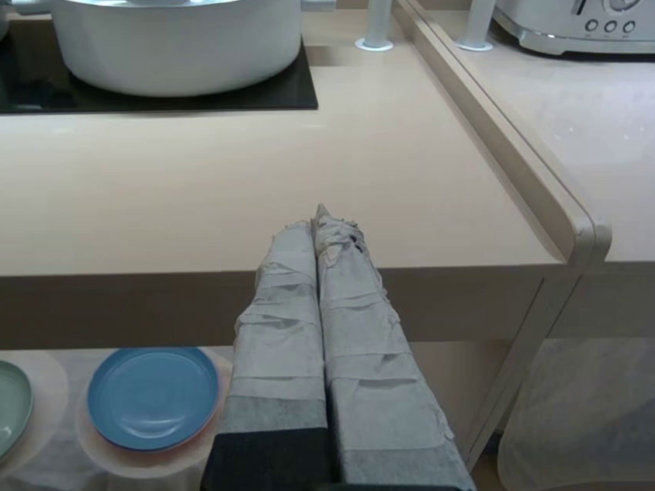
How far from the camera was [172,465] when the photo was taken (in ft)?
2.11

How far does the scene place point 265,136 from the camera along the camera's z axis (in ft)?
1.69

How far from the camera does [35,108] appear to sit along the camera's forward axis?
1.748 ft

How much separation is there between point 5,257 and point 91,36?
0.29 m

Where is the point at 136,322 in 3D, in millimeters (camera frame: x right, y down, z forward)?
(-152, 61, 378)

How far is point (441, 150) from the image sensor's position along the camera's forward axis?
1.688 feet

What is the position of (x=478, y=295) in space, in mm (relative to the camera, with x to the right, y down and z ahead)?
(116, 40, 404)

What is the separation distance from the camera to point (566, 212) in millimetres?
398

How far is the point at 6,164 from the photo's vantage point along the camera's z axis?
1.456 feet

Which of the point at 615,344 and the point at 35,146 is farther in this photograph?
the point at 615,344

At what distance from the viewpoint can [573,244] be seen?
0.39 metres

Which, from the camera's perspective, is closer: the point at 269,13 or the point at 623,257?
the point at 623,257

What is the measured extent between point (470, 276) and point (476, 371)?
189 mm

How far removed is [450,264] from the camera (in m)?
0.38

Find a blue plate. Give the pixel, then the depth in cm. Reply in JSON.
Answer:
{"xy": [153, 398], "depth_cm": 71.3}

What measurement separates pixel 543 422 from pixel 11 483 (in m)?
0.74

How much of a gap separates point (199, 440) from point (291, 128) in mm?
446

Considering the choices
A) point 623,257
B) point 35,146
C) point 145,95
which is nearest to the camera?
point 623,257
